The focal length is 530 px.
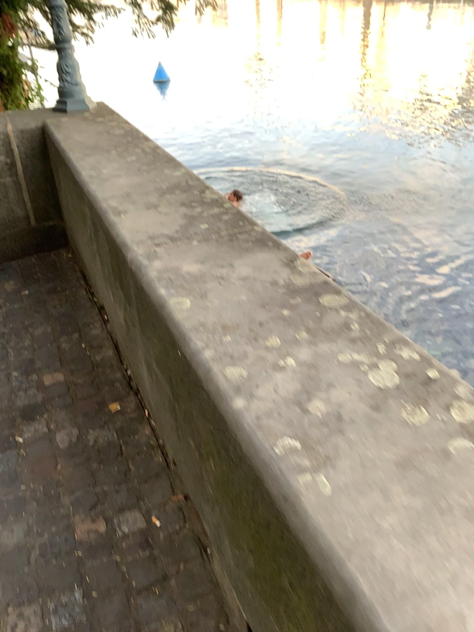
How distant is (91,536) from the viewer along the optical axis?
1.58 m

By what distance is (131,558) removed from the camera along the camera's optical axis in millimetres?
1502

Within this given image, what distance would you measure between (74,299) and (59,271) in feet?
1.28

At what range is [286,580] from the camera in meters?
0.85

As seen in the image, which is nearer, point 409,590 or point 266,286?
point 409,590

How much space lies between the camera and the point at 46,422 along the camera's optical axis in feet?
6.60

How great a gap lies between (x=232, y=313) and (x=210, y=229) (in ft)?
1.61

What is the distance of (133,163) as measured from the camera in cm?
227

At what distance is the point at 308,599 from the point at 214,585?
70 centimetres

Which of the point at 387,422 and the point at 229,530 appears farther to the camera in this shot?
the point at 229,530

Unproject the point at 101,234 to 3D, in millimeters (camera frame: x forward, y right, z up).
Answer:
(1946, -503, 293)

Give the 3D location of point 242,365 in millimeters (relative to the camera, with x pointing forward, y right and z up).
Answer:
(1064, 8, -103)

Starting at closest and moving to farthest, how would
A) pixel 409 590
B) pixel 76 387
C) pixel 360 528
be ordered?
pixel 409 590 < pixel 360 528 < pixel 76 387

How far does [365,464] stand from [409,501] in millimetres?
87

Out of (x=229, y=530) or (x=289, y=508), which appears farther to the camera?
(x=229, y=530)

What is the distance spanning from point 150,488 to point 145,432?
0.25 m

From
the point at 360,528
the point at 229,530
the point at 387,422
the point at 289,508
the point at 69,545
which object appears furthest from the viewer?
the point at 69,545

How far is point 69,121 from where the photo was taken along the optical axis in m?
2.99

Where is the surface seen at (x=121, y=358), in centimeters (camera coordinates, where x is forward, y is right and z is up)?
(233, -52, -19)

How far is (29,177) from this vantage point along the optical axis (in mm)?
3131

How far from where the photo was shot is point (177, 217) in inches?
68.1

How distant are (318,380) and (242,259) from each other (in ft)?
1.76

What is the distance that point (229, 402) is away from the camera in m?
0.98
